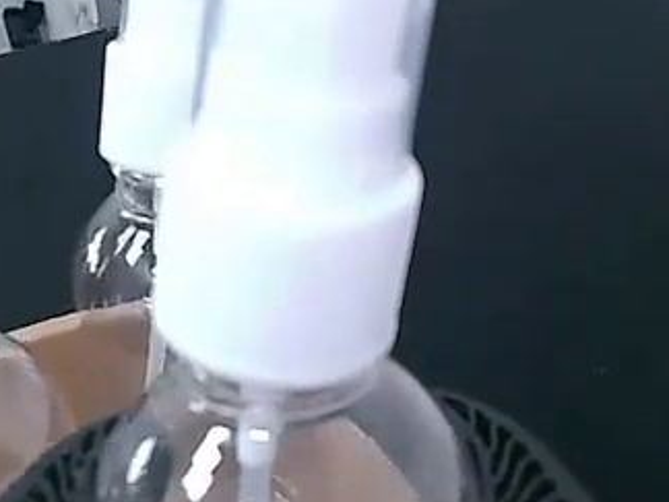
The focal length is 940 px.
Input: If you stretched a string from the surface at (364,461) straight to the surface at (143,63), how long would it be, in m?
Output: approx. 0.071 meters
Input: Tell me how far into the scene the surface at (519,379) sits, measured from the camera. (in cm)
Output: approx. 26.0 centimeters
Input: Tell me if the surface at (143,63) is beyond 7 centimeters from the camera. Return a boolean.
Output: true
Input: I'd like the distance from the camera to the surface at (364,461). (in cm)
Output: approx. 9.9 centimeters
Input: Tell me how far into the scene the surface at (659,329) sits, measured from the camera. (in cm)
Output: approx. 27.3 centimeters
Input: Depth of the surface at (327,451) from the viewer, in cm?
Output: approx. 9.8 centimeters
